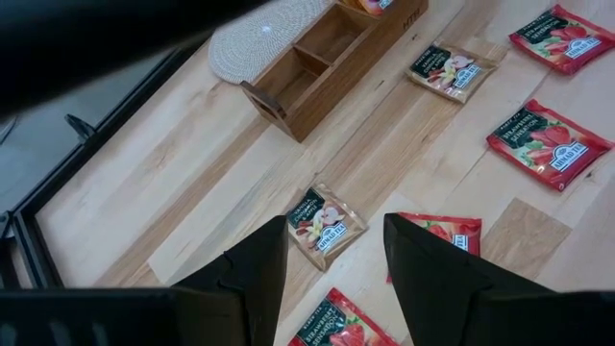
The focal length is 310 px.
[request] How far is it from point <346, 17> over to point <21, 225>? I need it in centimetres. Digits only.
[reply] 53.7
[request] Give me the depth of point <346, 17>. I need it in centimetres. Digits only.
[reply] 38.5
[request] Camera-to-point <599, 130> range? I need it in centimetres. Digits only.
[reply] 27.5
[request] What's the range from the camera to point <21, 225>? I need it in centimetres. Digits only.
[reply] 44.5
[request] how far is it point <599, 130> to point <457, 168>
I need it in centimetres. Digits only.
[reply] 12.2
